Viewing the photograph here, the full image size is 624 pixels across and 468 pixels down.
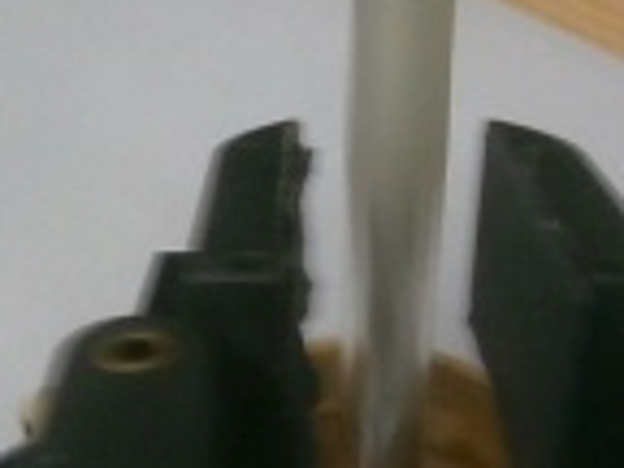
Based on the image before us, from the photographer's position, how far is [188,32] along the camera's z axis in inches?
12.67

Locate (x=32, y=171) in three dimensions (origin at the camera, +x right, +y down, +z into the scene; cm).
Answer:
(-8.6, -2.0, 28.8)

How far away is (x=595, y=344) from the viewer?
0.247 feet

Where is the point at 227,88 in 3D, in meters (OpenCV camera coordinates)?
(-0.027, -0.047, 0.301)

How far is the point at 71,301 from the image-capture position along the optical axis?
10.04 inches

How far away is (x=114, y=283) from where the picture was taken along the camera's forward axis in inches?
10.11

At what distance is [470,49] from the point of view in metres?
0.300

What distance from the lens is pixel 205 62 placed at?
1.016 feet

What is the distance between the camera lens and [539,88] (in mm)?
286

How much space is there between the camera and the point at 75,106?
0.996ft

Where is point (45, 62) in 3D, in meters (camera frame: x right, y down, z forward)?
(-0.092, -0.059, 0.319)

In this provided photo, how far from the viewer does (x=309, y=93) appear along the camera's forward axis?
0.970 ft
